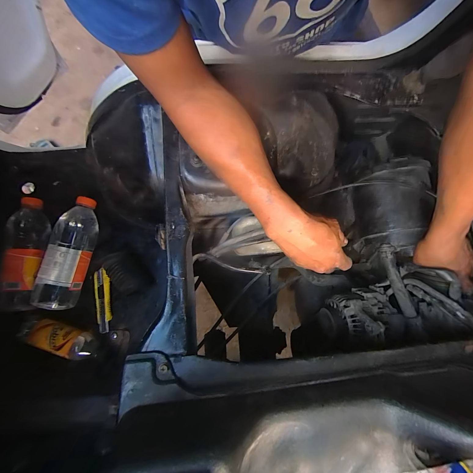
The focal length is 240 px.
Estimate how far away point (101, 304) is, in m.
0.53
